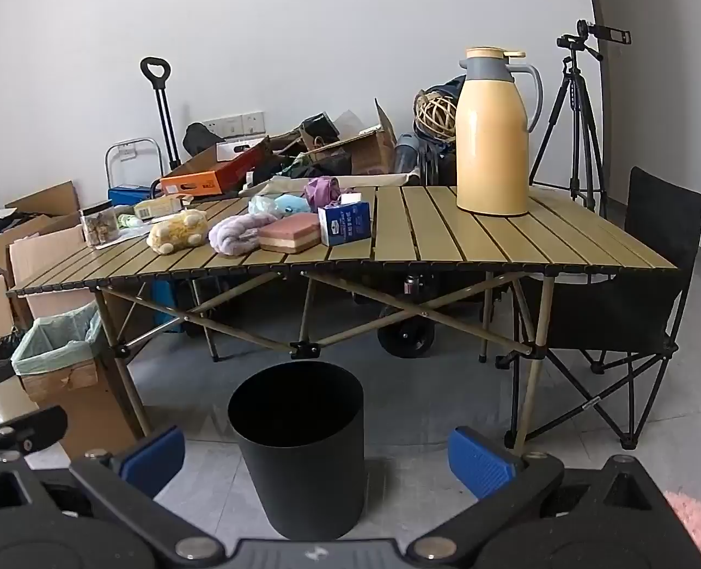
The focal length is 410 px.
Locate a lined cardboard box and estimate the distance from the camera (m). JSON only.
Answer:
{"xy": [55, 355], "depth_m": 0.665}

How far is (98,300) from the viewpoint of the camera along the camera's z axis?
2.195 ft

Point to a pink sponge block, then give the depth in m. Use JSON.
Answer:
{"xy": [289, 233], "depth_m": 0.551}

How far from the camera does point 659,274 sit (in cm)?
47.0

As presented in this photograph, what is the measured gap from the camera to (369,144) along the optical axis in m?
1.13

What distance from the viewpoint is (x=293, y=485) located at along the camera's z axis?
549 millimetres

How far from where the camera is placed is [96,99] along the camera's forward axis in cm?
143.4

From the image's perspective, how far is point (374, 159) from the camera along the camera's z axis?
113.5cm

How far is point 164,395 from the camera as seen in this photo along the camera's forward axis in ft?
3.47

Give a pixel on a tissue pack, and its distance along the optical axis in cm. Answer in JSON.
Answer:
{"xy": [345, 222], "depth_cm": 57.5}

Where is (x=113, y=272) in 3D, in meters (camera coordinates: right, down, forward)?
(-0.391, -0.030, 0.590)

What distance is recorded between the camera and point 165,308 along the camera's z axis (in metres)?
0.66

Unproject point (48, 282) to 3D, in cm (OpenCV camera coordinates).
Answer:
(-55.5, -2.2, 59.8)

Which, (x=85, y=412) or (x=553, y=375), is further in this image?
(x=553, y=375)

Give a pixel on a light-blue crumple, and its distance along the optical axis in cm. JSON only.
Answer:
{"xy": [275, 205], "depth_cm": 66.9}

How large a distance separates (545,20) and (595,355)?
129.3 centimetres

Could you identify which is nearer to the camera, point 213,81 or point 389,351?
point 389,351

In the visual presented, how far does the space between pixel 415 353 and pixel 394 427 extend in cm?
28.8

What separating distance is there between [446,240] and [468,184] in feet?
0.64

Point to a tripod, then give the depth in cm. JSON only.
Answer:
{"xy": [576, 110], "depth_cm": 113.4}

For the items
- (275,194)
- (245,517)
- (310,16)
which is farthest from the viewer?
(310,16)

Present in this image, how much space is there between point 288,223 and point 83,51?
1694mm

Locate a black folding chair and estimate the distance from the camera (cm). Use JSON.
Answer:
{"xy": [644, 290], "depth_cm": 72.9}
